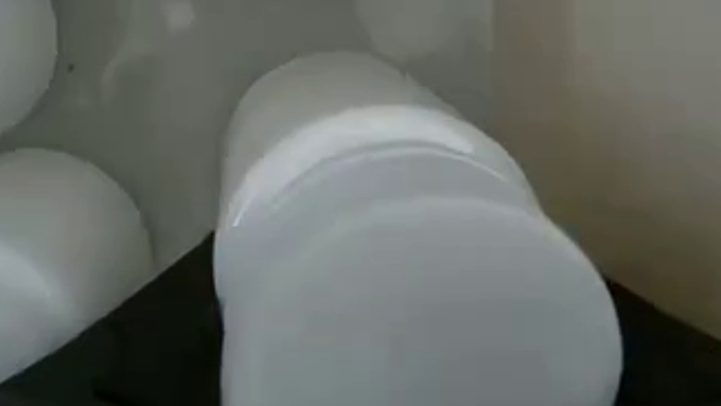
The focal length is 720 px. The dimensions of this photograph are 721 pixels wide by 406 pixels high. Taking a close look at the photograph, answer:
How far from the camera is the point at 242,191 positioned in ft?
0.253

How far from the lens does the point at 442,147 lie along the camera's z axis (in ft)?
0.235

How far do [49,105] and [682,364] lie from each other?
0.331 feet

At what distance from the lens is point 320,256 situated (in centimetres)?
6.2

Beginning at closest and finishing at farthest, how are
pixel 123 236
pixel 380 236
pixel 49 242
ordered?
pixel 380 236 < pixel 49 242 < pixel 123 236

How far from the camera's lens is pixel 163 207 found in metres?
0.126

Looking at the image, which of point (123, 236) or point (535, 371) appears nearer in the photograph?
point (535, 371)

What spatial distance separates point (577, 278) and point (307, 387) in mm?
25

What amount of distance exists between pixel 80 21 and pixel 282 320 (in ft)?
0.253

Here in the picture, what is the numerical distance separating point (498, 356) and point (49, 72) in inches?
3.38

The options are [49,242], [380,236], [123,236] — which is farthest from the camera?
[123,236]

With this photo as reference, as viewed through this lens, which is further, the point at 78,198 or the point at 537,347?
the point at 78,198

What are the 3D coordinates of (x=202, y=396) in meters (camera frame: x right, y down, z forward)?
(-0.015, 0.018, 0.069)

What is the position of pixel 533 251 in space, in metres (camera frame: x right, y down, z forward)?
(0.015, 0.004, 0.063)

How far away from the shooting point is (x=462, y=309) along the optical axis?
64mm

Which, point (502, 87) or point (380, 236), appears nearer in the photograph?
point (380, 236)

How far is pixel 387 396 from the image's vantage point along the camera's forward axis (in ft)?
0.216

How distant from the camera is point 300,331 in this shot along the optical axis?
63 millimetres

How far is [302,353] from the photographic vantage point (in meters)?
0.064

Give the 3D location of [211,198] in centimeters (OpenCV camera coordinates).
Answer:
(-2.7, -0.1, 12.7)

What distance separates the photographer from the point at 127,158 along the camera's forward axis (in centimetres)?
12.3
